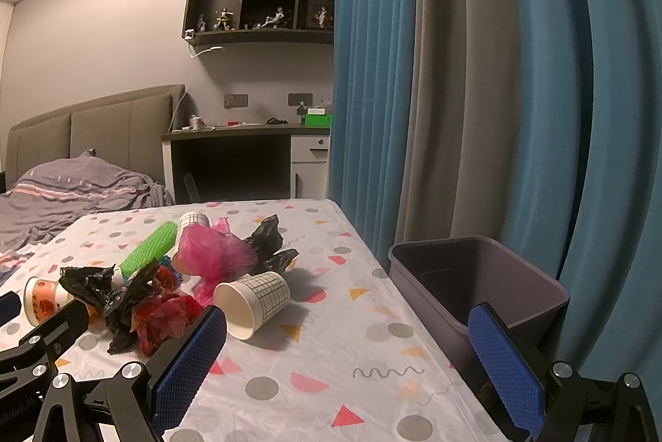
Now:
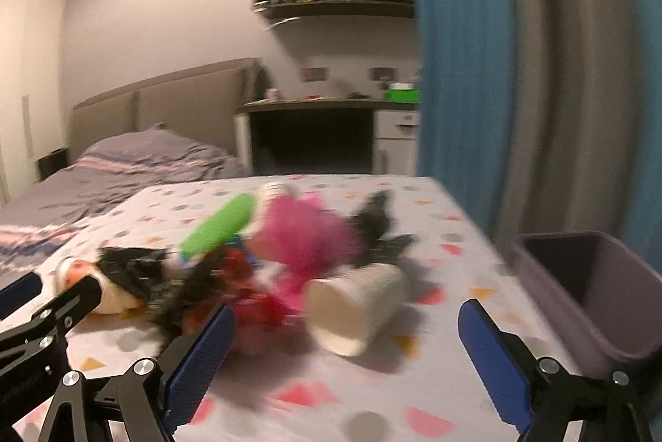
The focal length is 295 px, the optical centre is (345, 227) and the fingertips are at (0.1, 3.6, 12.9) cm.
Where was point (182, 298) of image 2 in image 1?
[127, 299]
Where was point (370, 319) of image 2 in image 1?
[261, 313]
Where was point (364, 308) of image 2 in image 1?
[256, 305]
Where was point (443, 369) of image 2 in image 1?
[321, 347]
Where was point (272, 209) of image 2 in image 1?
[188, 234]
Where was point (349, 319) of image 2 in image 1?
[246, 313]
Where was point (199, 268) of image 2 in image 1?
[138, 280]
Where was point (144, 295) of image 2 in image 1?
[98, 303]
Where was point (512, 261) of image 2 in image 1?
[387, 266]
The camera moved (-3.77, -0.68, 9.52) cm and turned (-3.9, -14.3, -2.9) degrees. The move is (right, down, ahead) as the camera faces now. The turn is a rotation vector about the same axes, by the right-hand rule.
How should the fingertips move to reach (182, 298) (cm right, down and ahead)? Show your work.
Match in image 1: (127, 299)
Lens distortion: too large to triangulate
Depth by eye ≈ 18.9 cm
Right of the camera ≈ -12.0 cm
Down from the camera ≈ 5.2 cm
Offset = (right, down, depth) - fingertips = (-12.0, 5.2, 18.9) - (0.1, 3.6, 12.9) = (-12.1, 1.6, 6.0) cm
If I closed now, would that point be between the fingertips? no
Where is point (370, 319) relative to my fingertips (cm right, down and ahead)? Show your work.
Match in image 1: (261, 313)
Lens distortion: too large to triangulate
Depth by eye ≈ 22.4 cm
Right of the camera ≈ 2.0 cm
Down from the camera ≈ 7.2 cm
Offset = (right, down, depth) - fingertips = (2.0, 7.2, 22.4) - (0.1, 3.6, 12.9) = (1.9, 3.6, 9.5) cm
If I closed now, would that point be between the fingertips? no
